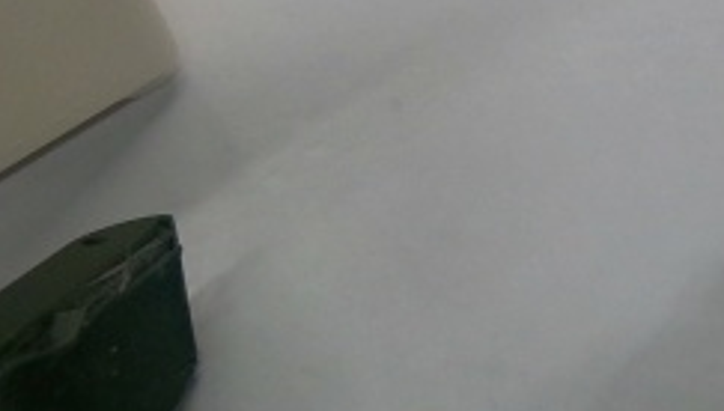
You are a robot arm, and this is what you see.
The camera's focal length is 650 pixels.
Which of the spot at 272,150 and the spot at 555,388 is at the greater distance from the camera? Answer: spot at 272,150
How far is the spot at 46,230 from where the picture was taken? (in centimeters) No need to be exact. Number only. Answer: 11
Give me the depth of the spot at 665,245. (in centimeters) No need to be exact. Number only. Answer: 10
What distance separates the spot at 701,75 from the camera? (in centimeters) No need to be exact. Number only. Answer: 11
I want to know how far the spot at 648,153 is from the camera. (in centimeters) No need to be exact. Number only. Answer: 11
